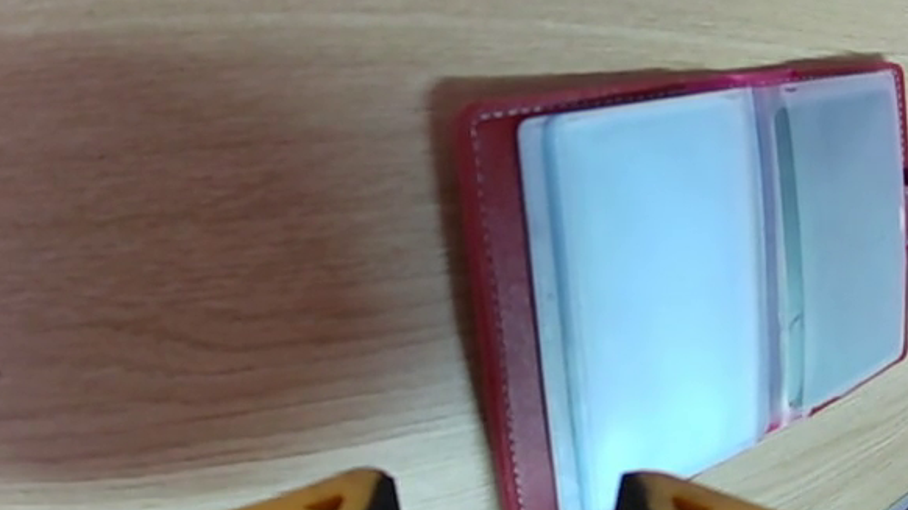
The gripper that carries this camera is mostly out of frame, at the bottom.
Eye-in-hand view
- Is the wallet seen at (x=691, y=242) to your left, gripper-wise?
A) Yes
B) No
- B
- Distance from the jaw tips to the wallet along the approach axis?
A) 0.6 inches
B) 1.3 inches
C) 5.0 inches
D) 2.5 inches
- D
